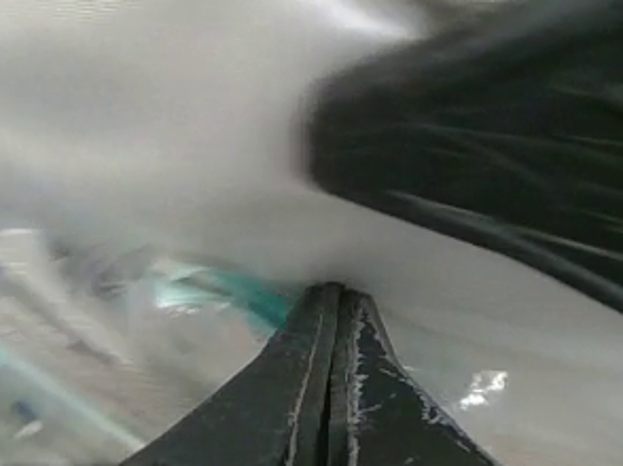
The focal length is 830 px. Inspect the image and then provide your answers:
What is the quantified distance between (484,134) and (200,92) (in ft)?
0.14

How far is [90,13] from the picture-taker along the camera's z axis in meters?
0.11

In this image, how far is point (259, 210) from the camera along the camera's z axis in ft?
0.42

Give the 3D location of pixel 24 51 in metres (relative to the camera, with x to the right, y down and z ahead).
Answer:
(-0.042, -0.027, 0.122)

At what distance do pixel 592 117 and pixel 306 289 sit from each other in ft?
0.22

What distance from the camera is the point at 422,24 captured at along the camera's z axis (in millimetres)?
91

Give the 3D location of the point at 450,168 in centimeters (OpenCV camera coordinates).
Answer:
(1.6, -0.7, 9.3)

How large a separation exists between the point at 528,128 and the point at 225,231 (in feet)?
0.21

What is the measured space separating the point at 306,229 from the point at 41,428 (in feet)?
0.72

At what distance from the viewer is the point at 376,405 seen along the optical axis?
0.09 meters

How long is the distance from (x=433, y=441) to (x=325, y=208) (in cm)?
4.7

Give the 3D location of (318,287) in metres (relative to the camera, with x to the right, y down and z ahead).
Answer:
(0.001, 0.008, 0.135)

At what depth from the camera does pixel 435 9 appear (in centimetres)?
8.9

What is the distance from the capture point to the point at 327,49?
0.10 metres

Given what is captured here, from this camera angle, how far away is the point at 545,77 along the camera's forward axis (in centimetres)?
8.2

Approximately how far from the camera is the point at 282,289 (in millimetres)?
144

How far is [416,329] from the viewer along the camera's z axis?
119mm
